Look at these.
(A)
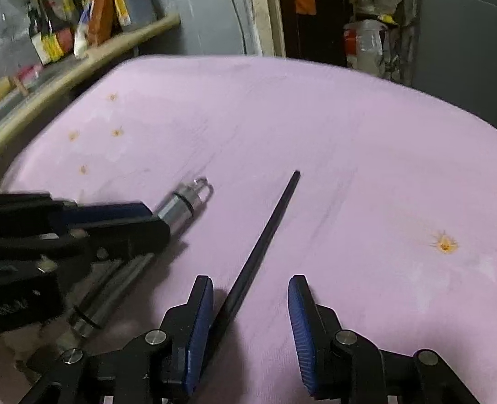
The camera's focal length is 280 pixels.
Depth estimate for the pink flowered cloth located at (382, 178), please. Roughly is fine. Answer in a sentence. The pink flowered cloth located at (382, 178) lies at roughly 16 cm from the camera.
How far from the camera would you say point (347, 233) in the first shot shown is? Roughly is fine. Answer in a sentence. Judging by eye, point (347, 233) in the first shot shown is 14 cm from the camera.
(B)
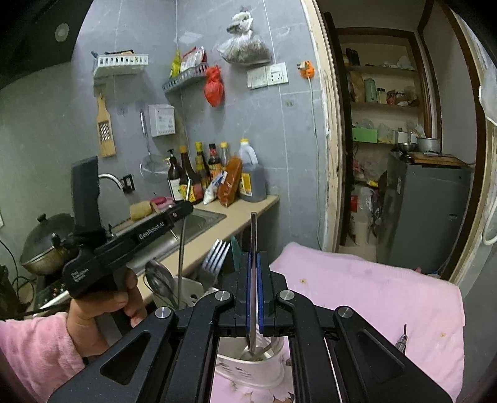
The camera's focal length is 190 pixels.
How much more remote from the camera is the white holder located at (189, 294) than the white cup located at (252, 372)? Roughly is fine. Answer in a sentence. Along the optical axis, the white holder located at (189, 294) is offset behind the white cup located at (252, 372) by 9 cm.
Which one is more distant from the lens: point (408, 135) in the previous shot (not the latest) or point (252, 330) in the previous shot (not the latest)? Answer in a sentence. From the camera's viewpoint, the farther of point (408, 135) in the previous shot (not the latest) and point (252, 330) in the previous shot (not the latest) is point (408, 135) in the previous shot (not the latest).
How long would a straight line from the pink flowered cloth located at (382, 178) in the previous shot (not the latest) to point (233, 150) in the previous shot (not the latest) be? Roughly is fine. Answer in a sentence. Going straight from the pink flowered cloth located at (382, 178) in the previous shot (not the latest) to point (233, 150) in the previous shot (not the latest) covers 10 cm.
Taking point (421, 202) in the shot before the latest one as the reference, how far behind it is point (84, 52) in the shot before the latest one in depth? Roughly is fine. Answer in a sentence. Relative to the camera, point (84, 52) in the shot before the latest one is deeper than point (421, 202) in the shot before the latest one by 44 cm.
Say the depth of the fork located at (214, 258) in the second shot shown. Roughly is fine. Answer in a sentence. The depth of the fork located at (214, 258) in the second shot shown is 24 cm.
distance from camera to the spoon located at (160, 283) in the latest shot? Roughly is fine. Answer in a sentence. The photo places the spoon located at (160, 283) in the latest shot at a depth of 23 cm.
